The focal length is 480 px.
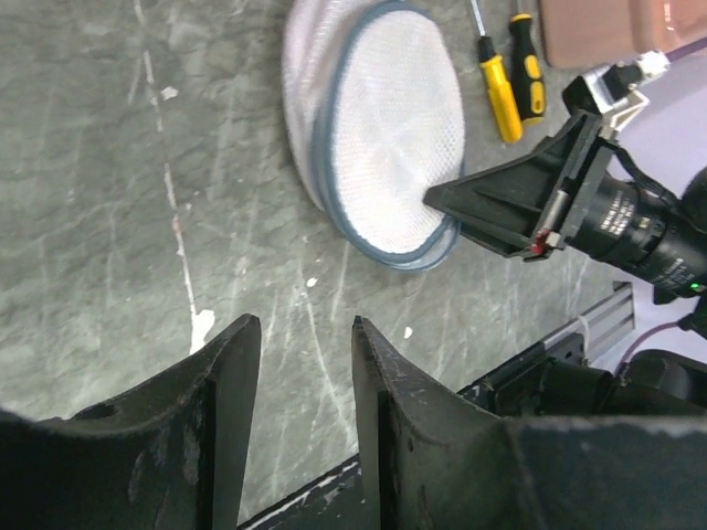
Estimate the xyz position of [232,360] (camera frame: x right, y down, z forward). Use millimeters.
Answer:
(-28, 22, 106)

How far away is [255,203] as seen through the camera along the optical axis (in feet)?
0.938

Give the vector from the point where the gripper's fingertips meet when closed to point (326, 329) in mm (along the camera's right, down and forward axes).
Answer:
(-4, 26, 178)

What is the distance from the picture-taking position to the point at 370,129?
298 mm

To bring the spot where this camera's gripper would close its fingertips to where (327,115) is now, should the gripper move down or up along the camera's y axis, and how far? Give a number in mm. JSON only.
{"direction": "up", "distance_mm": 97}

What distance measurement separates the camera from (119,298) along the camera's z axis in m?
0.233

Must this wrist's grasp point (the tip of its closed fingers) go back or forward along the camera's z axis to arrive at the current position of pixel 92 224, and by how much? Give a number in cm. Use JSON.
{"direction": "forward", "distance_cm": 7.5}

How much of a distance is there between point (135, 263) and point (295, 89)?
12.4 centimetres

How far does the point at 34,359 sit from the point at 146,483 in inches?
7.67

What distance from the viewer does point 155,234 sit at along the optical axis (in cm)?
24.4

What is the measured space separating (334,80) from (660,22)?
0.354 meters

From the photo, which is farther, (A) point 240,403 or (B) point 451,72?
(B) point 451,72

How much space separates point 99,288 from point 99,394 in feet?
0.173

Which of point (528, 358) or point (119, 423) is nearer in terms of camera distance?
point (119, 423)

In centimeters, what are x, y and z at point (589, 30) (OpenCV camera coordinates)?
(23.0, -23.0, 47.9)

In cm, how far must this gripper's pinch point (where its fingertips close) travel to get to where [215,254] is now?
13.8

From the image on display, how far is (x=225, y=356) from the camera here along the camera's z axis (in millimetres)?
103

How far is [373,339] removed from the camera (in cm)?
11.7

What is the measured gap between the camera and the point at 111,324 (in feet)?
0.756

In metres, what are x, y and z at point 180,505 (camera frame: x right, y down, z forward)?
(-0.026, 0.036, 0.069)

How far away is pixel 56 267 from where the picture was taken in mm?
213

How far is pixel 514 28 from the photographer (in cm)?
46.7

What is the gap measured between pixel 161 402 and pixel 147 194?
189mm

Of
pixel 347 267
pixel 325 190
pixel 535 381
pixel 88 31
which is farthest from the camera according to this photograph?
pixel 535 381

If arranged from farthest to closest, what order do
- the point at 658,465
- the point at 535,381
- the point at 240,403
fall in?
the point at 535,381, the point at 240,403, the point at 658,465

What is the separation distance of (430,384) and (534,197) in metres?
0.277

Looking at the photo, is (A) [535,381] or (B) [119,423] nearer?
(B) [119,423]
